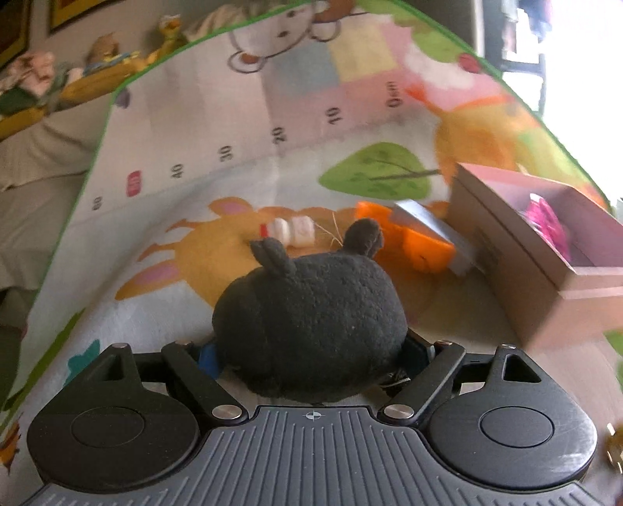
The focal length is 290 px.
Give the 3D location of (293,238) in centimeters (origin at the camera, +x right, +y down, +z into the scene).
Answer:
(-1.6, -1.6, 24.1)

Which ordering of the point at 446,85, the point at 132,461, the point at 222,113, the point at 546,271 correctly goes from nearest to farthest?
the point at 132,461, the point at 546,271, the point at 446,85, the point at 222,113

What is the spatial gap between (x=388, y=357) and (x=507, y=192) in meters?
0.28

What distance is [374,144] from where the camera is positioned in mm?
423

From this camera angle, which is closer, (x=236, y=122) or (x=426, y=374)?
(x=426, y=374)

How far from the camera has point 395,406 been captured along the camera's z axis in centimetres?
6.3

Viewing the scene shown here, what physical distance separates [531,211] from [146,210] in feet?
1.86

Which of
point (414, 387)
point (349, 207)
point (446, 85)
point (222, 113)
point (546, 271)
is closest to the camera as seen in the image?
point (414, 387)

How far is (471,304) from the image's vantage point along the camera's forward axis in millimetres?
195

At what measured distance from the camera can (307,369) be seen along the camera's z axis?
10.1 centimetres

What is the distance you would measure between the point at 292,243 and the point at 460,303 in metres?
0.14

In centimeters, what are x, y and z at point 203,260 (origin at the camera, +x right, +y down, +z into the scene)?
(-8.7, 0.3, 22.3)

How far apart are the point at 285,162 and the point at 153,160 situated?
0.900 ft

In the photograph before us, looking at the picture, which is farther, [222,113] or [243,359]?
[222,113]

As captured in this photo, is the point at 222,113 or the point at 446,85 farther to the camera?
the point at 222,113

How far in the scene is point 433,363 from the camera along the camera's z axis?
0.273 feet

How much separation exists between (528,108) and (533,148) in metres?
0.07

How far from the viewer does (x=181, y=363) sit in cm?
8.2

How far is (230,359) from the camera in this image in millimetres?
111

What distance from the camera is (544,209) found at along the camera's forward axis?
241mm

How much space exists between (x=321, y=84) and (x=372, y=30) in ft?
0.45

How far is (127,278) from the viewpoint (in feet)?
0.69

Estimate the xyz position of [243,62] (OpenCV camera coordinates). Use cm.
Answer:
(-12.7, -35.9, 43.9)
